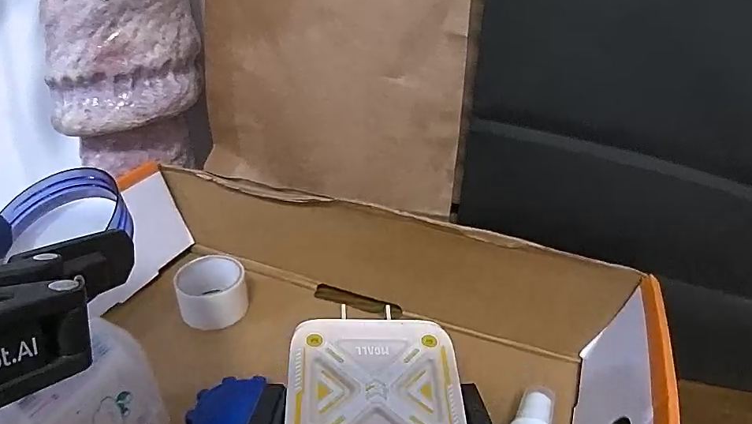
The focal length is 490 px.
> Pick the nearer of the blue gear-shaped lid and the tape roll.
The blue gear-shaped lid is nearer.
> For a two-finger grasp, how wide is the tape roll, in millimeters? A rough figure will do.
That'd be about 43 mm.
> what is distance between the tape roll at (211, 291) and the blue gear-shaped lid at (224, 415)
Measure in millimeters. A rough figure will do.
The distance is about 106 mm.
